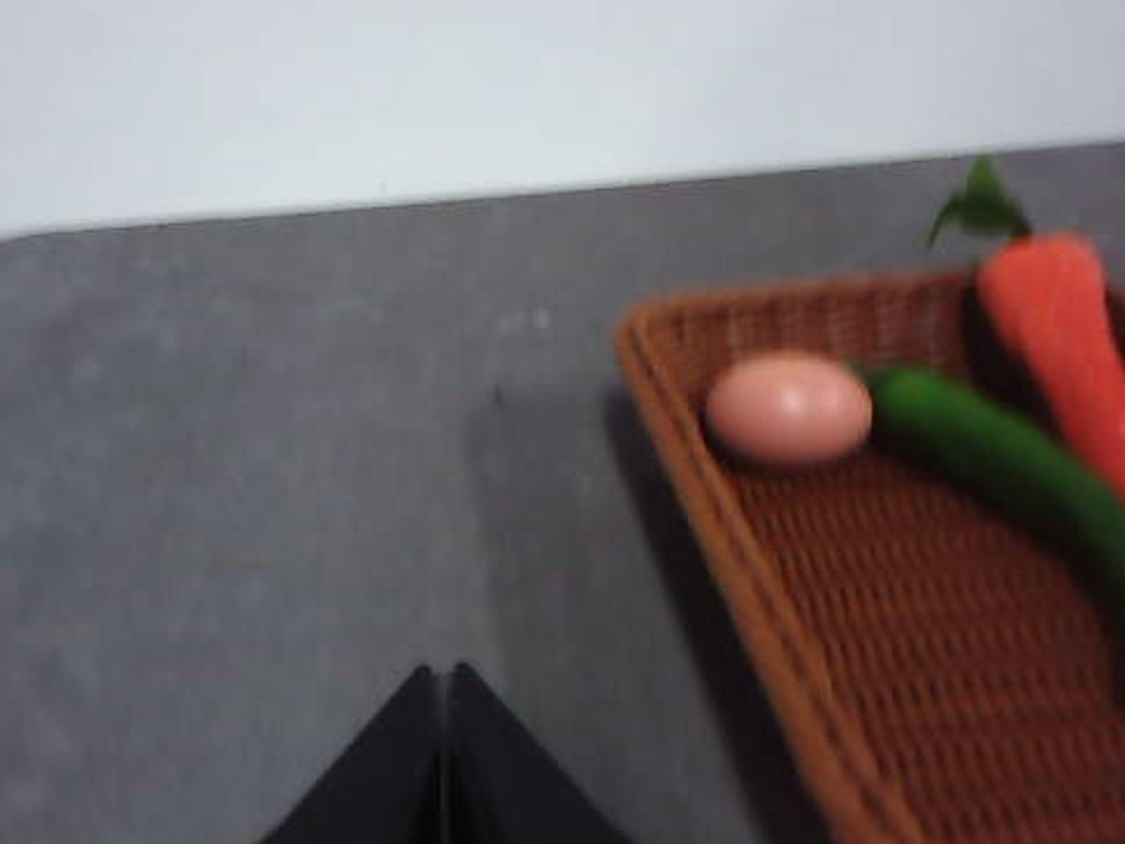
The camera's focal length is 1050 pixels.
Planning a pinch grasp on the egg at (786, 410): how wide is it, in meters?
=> Just about 0.06 meters.
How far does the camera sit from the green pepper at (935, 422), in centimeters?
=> Depth: 38 centimeters.
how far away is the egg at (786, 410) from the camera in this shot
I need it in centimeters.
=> Approximately 39 centimeters.
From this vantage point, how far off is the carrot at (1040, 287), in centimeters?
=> The depth is 39 centimeters.
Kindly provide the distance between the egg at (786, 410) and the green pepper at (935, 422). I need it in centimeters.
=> approx 5 centimeters
